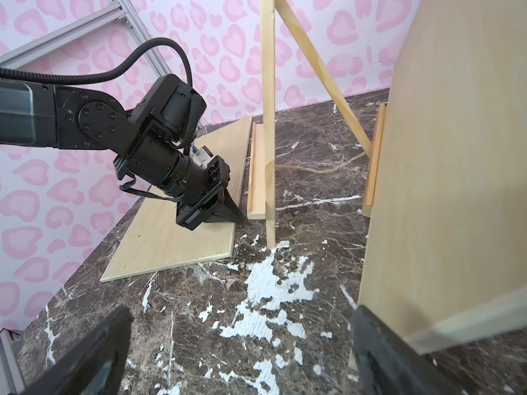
### How far to go forward till I'm level with the thin wooden board located at column 159, row 245 (centimetres)?
approx. 30.1 cm

### Sideways and up-down adjustment to point the claw at the wooden easel located at column 272, row 0 (centimetres)?
2.7 cm right; 12.7 cm up

### How far is the wooden easel located at column 272, row 0 in front of your fingers, counting only the direction they point (centimetres)?
approx. 17.7 cm

### relative position of the pale plywood board located at column 475, row 221 wrt fingertips in gripper coords
Answer in centimetres.
8.5 cm right; 3.8 cm up; 0.9 cm forward

### Does the end effector need a leftward or rightward shift to align with the thin wooden board located at column 159, row 245?
left

